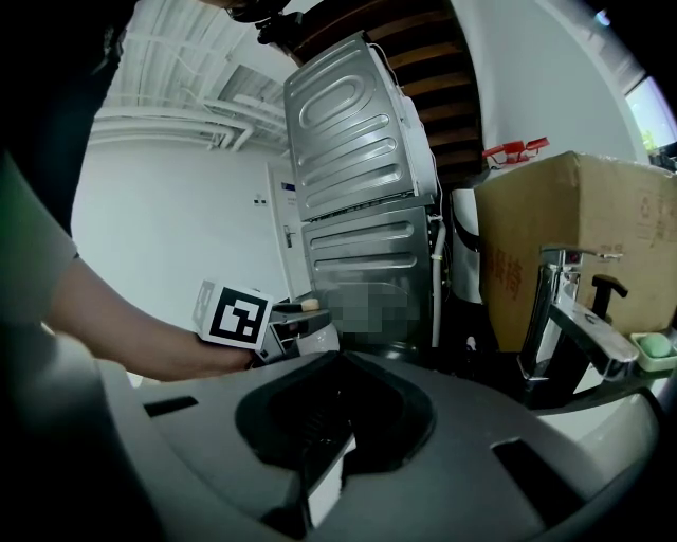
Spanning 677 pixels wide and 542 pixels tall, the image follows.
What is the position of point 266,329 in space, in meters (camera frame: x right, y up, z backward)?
(-0.084, -0.066, -0.164)

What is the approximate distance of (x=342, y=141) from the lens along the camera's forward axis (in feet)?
1.550

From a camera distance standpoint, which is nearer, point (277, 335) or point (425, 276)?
point (277, 335)

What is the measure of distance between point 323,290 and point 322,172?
48.5cm

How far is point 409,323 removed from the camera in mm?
516

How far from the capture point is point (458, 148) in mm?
1244

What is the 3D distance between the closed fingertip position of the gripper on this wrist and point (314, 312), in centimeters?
15.0

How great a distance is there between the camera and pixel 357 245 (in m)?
0.550

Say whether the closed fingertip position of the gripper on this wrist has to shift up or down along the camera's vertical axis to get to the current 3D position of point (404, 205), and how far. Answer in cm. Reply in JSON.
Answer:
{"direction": "up", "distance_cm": 24.6}

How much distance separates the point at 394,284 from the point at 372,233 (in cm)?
18.2

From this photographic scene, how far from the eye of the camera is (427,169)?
40.8cm

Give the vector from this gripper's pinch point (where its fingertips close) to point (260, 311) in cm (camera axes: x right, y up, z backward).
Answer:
(-8.1, 0.8, -5.6)

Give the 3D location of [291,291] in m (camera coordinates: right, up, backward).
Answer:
(-0.739, -0.307, -2.323)

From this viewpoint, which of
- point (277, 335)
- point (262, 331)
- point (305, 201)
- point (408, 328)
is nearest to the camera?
point (262, 331)

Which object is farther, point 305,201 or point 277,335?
point 305,201

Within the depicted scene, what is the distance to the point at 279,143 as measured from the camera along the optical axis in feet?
6.713

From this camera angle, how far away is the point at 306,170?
0.583 meters

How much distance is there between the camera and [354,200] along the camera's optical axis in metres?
0.512

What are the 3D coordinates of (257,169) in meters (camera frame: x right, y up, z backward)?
(-1.153, 1.405, -1.854)

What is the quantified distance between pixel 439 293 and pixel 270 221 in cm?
218.5

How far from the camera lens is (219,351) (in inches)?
5.38

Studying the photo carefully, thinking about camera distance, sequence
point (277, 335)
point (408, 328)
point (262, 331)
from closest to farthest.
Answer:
point (262, 331), point (277, 335), point (408, 328)

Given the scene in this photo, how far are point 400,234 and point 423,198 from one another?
0.411 ft

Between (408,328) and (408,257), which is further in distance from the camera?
(408,328)

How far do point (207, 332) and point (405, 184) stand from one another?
0.532m

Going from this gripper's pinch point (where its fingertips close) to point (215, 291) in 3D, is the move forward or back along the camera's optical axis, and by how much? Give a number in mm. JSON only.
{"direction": "forward", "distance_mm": 26}

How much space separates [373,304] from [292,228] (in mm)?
2116
